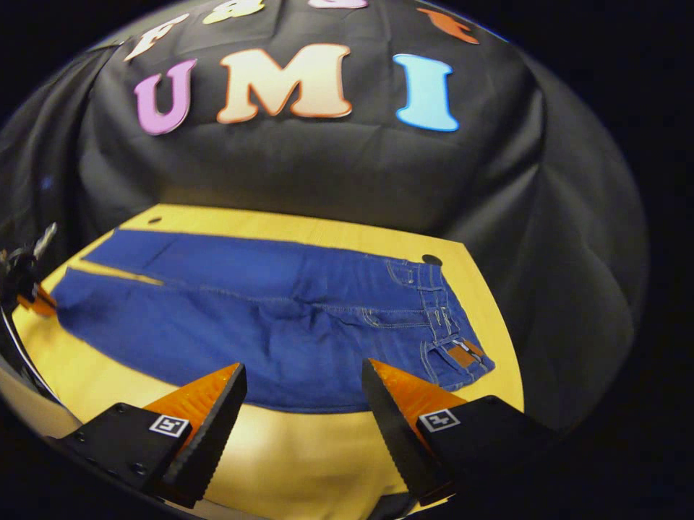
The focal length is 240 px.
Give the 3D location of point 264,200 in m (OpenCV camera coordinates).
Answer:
(-0.244, -0.209, 0.656)

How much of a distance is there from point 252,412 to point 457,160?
2.565 feet

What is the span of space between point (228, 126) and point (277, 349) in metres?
0.675

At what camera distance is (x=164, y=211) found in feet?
2.087

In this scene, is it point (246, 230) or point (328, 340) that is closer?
point (328, 340)

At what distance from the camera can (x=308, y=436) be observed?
190 millimetres

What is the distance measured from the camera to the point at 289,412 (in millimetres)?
214

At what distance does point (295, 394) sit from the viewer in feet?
0.770

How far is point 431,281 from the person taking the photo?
0.460m

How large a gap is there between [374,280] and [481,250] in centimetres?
54.0

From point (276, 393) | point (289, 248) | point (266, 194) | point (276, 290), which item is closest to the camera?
point (276, 393)

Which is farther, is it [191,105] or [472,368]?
[191,105]

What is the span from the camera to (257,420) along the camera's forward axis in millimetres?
196

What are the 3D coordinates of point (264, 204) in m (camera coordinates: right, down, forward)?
(-0.246, -0.198, 0.663)

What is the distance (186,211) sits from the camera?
64.9 centimetres

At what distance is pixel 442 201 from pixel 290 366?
63.9cm

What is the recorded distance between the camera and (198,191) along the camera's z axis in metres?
0.626

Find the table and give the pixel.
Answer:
(304, 448)
